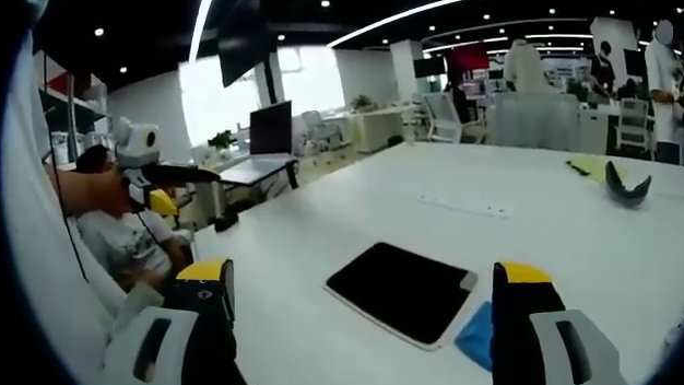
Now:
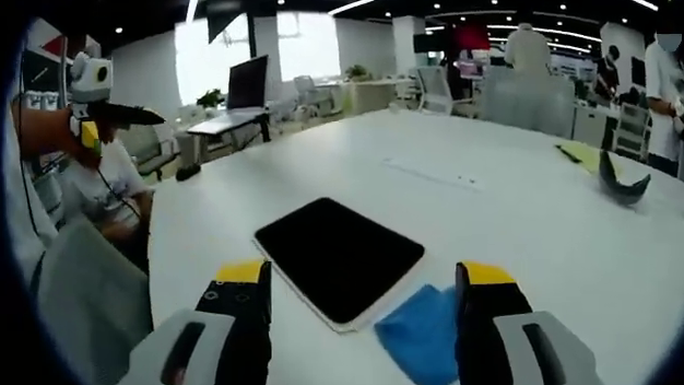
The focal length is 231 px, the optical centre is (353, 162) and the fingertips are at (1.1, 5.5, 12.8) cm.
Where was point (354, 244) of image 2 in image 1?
[419, 280]
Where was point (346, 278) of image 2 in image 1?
[422, 308]
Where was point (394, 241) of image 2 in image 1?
[451, 272]
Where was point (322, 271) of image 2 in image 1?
[400, 306]
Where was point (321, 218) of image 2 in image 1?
[382, 261]
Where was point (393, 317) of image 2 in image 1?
[468, 330]
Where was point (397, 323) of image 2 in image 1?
[472, 334]
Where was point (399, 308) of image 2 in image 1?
[469, 323]
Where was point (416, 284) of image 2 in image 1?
[477, 303]
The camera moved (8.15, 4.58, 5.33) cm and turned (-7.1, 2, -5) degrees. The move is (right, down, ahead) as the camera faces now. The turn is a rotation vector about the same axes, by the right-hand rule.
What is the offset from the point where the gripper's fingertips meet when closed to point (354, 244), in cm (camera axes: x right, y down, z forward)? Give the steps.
Same point in image 1: (419, 280)
Lens distortion: too large to triangulate
Estimated depth ≈ 31.3 cm
Right of the camera ≈ 0.2 cm
Down from the camera ≈ 11.6 cm
From the fingertips = (right, down, depth) - fingertips = (0.2, 11.6, 31.3) - (1.1, 5.5, 12.8) = (-0.9, 6.1, 18.5) cm
Is that point where the fingertips would close? no
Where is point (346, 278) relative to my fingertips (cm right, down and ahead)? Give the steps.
Same point in image 1: (422, 308)
Lens distortion: too large to triangulate
Estimated depth ≈ 25.5 cm
Right of the camera ≈ -0.8 cm
Down from the camera ≈ 14.0 cm
From the fingertips = (right, down, depth) - fingertips = (-0.8, 14.0, 25.5) - (1.1, 5.5, 12.8) = (-1.9, 8.5, 12.7) cm
Is that point where the fingertips would close? no
